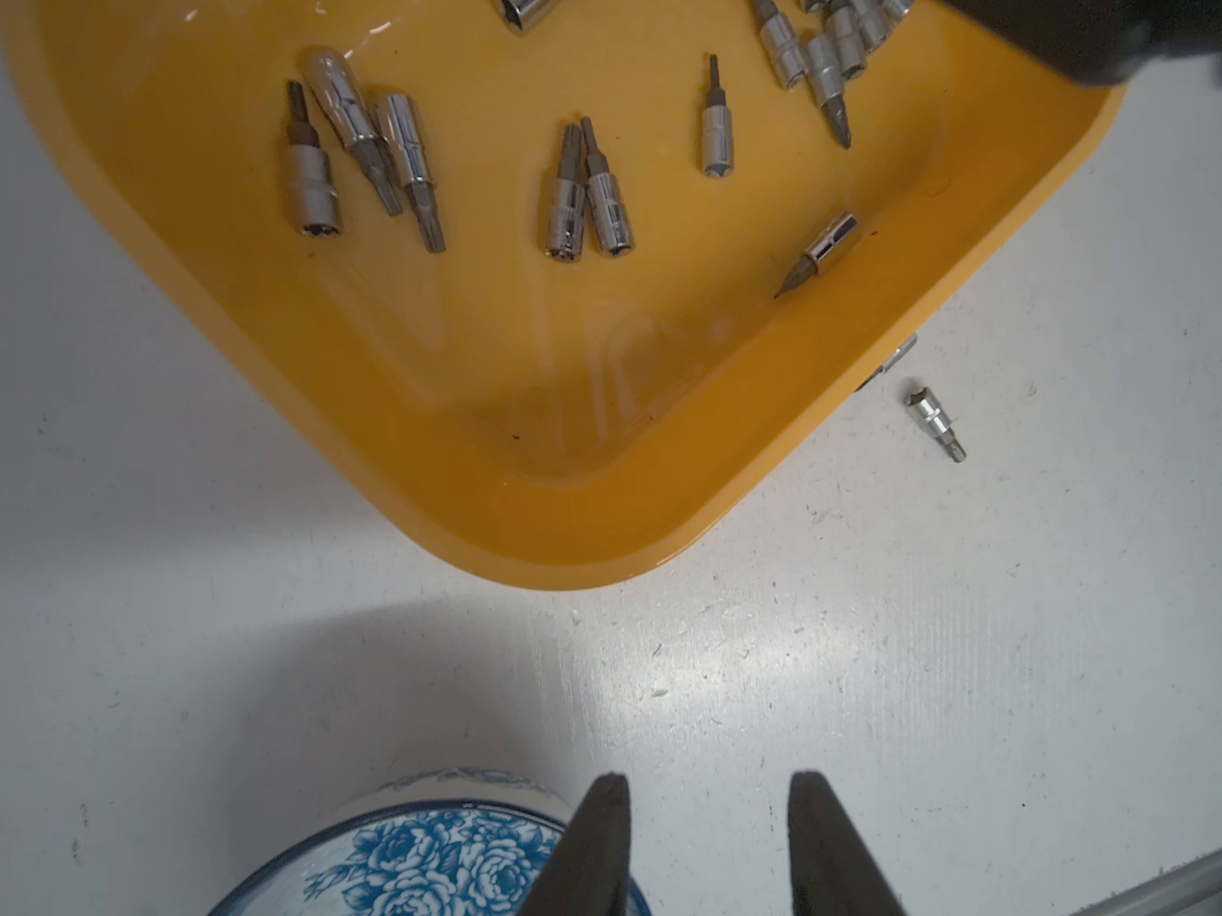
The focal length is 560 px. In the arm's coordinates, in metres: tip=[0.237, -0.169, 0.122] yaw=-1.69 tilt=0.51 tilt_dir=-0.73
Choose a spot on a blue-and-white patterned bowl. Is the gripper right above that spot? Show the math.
Blue-and-white patterned bowl: pixel (432, 856)
Spot straight below the gripper: (569, 592)
Error right in the image ≈ -0.044 m
Error up in the image ≈ -0.063 m
Image right, in the arm's axes = (cos(yaw), sin(yaw)) = (cos(-1.69), sin(-1.69)) = (-0.119, -0.993)
Image up, in the arm's axes = (-sin(yaw), cos(yaw)) = (0.993, -0.119)
Move = error right × image right + error up × image up = -0.044 × (-0.119, -0.993) + (-0.063) × (0.993, -0.119) = (-0.057, 0.051) m
Target = tip + move = (0.237, -0.169) + (-0.057, 0.051) = (0.180, -0.118) m
Distance to move = √((-0.057)² + 0.051²) = 0.076 m
Lined up (within 0.02 m)? 0.076 ≥ 0.02, so no
